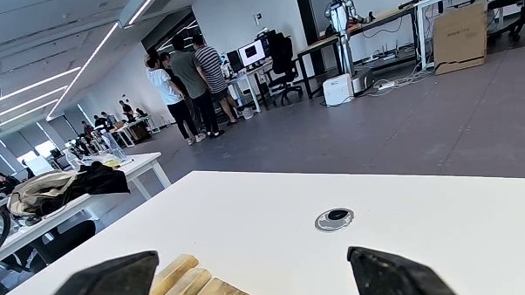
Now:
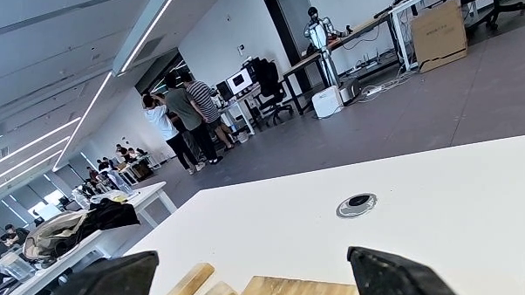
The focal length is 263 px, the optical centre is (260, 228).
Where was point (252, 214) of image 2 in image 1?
[238, 207]
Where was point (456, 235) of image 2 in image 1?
hidden
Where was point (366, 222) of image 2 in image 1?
[340, 239]
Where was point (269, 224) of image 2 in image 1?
[253, 222]
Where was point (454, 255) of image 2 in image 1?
hidden
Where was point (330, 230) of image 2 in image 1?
[306, 240]
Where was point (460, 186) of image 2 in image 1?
[429, 220]
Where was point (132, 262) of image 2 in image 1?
on the gripper
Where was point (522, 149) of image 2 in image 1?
[494, 194]
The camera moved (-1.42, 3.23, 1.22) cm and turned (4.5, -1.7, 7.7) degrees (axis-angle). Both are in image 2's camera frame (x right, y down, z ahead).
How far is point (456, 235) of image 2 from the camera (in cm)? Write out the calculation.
Same point in image 1: hidden, so can't triangulate
Depth by eye ≈ 23.9 cm
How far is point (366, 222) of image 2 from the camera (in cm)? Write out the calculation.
Same point in image 1: (340, 239)
Lens distortion: small
Without the rotation = (340, 239) rotated by (-4.5, 1.7, -7.7) degrees = (351, 248)
Disparity in y = 248 - 222 = 26 px
Pixels from centre = 248 - 228 = 20 px
Depth = (focal length · move down - pixels from centre · move ahead) / disparity = (263 · 3.23 - 20 · 1.22) / 26 = (849.49 - 24.4) / 26 = 825.09 / 26 = 31.7 cm
